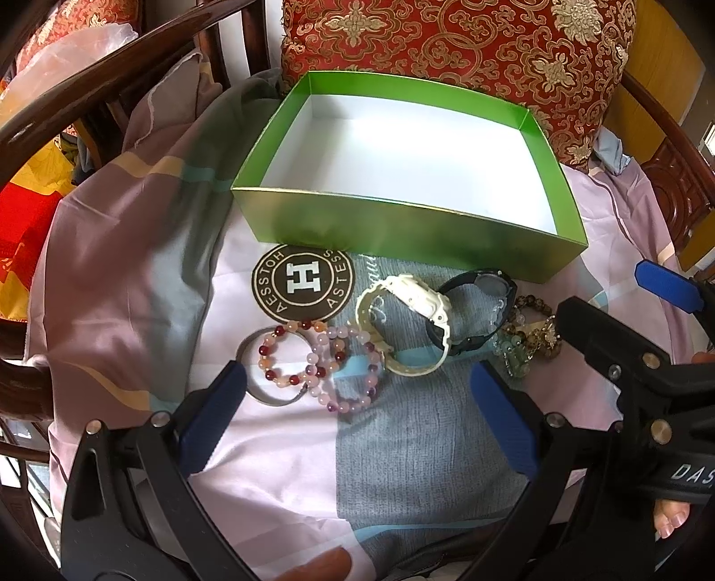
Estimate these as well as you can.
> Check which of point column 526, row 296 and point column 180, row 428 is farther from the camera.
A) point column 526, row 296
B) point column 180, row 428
A
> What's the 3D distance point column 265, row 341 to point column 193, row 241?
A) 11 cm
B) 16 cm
A
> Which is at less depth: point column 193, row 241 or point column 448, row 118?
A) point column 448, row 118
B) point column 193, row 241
B
